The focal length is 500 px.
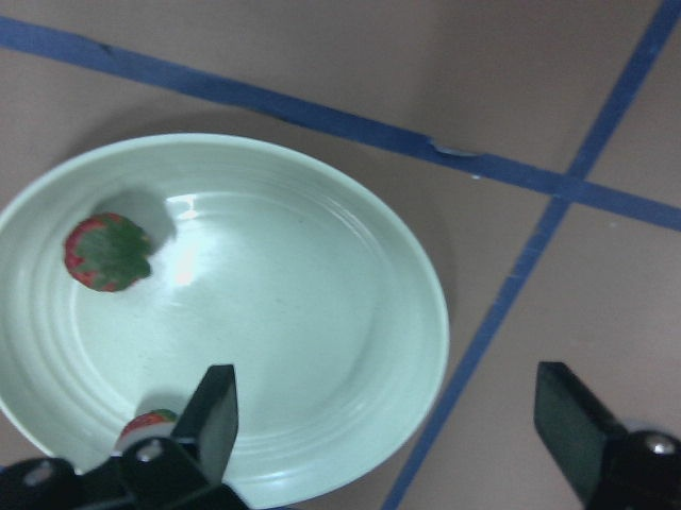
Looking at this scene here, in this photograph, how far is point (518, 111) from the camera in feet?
0.612

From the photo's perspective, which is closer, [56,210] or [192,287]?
[56,210]

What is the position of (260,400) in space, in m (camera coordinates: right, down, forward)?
(-0.044, 0.073, 0.248)

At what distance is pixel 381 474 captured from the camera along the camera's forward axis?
28.9cm

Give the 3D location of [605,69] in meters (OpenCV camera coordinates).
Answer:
(0.093, -0.067, 0.180)

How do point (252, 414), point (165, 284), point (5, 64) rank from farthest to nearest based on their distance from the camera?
point (252, 414) > point (165, 284) > point (5, 64)

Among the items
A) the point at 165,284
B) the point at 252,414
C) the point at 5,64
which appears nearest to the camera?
the point at 5,64

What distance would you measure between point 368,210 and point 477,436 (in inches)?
6.21

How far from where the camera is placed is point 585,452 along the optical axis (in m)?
0.113

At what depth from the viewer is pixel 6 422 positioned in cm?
25.4

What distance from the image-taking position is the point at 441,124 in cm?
18.8

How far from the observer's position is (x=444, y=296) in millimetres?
227

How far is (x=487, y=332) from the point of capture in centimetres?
23.8

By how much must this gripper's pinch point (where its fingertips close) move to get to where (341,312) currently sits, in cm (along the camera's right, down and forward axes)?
(-1.5, -1.2, 6.5)

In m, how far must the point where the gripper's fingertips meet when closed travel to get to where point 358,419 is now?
0.105

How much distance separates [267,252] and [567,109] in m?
0.130

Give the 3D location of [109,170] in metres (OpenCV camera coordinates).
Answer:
(-0.081, -0.028, 0.168)

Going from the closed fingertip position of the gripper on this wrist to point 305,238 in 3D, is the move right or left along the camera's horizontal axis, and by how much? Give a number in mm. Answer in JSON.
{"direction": "left", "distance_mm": 29}

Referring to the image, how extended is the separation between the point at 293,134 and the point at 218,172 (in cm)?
3.1

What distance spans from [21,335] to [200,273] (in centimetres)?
7.5

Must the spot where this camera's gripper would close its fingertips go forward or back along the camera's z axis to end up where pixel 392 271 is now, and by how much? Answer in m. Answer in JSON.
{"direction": "forward", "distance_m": 0.052}

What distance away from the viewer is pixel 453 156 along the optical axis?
0.636 feet

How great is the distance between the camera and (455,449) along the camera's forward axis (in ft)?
0.920

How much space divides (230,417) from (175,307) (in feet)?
0.310

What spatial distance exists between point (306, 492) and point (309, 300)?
116mm

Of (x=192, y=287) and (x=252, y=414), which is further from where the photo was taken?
(x=252, y=414)
